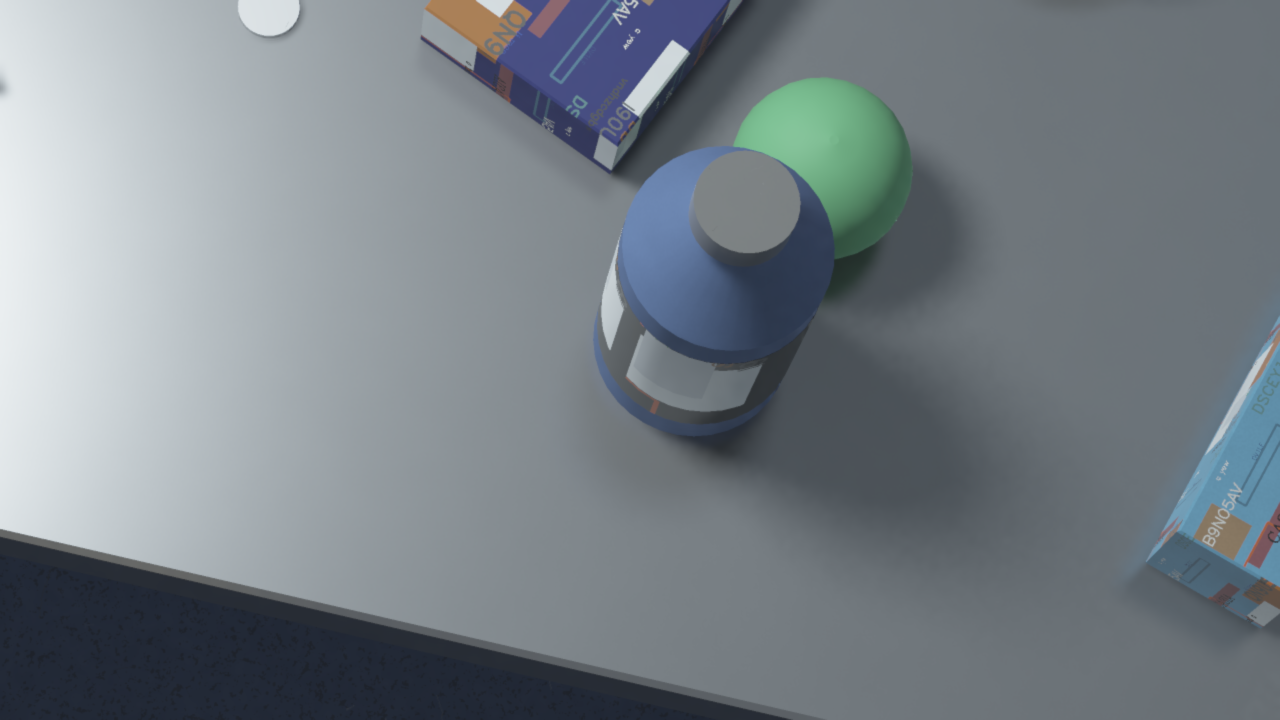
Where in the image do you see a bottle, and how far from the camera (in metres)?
(711, 289), 1.107 metres

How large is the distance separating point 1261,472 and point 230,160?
1.096ft

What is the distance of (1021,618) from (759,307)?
0.161m

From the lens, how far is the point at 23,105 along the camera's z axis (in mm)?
1224

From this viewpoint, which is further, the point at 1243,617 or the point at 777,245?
the point at 1243,617

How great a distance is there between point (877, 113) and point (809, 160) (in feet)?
0.094

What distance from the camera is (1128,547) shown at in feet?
4.003

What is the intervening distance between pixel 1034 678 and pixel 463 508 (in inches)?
7.24

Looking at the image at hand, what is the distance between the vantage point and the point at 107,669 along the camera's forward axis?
211.5 cm

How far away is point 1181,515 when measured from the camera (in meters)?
1.191

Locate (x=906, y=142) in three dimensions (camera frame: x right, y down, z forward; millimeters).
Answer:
(82, -67, 1206)

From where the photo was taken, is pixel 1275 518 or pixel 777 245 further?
pixel 1275 518

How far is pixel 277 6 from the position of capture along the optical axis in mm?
1239

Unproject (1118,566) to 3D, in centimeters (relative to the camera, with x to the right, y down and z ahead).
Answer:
(14.9, 6.4, 121.8)

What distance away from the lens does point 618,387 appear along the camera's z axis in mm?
1205

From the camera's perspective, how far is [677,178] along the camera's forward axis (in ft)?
3.676

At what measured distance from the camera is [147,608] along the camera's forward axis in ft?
6.975
